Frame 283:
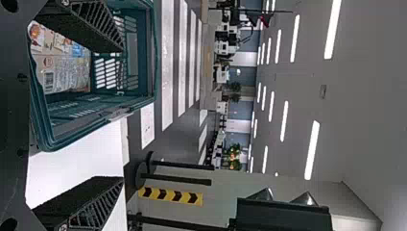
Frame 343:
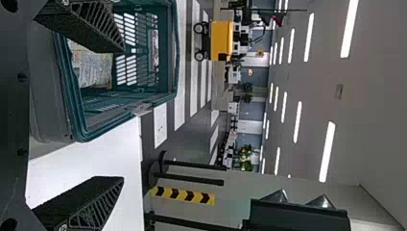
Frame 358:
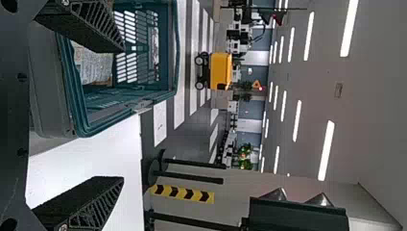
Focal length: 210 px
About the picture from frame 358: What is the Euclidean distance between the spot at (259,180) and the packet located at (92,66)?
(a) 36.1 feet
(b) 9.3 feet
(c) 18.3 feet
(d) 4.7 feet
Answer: b
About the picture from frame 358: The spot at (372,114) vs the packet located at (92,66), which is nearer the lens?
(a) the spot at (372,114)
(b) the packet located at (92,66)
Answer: b
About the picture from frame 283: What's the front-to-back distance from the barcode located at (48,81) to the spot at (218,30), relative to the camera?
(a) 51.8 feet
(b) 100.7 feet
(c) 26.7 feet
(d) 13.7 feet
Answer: c
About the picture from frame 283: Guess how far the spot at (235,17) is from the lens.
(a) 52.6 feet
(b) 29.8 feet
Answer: b
